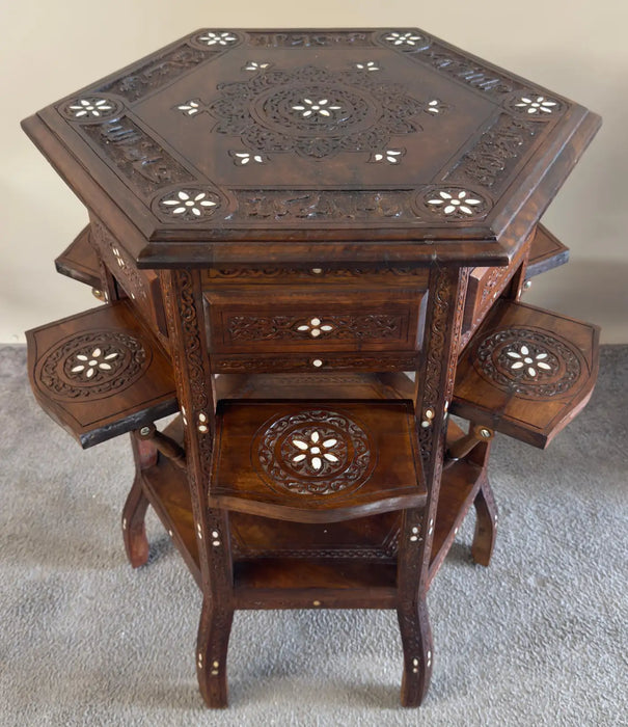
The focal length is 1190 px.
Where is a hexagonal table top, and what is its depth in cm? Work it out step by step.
Pixel: (315, 149)
Endpoints: (28, 132), (580, 149)
Apparent span = sqrt((580 - 28)^2 + (149 - 132)^2) = 552 px
Physical span ≈ 57.4 cm
Depth = focal length * physical span / apparent span = 1190 * 57.4 / 552 = 123.7 cm
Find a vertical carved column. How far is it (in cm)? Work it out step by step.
Pixel: (431, 458)
Endpoints: (406, 704), (446, 268)
Apparent span = sqrt((446 - 406)^2 + (704 - 268)^2) = 438 px
Physical span ≈ 46.7 cm
Depth = focal length * physical span / apparent span = 1190 * 46.7 / 438 = 126.9 cm
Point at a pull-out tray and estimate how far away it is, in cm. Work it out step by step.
Pixel: (100, 373)
Endpoints: (27, 343), (178, 405)
Apparent span = sqrt((178 - 27)^2 + (405 - 343)^2) = 163 px
Physical span ≈ 17.9 cm
Depth = focal length * physical span / apparent span = 1190 * 17.9 / 163 = 130.7 cm
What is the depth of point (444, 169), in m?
1.198
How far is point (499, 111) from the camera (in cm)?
130.6
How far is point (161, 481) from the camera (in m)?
1.547
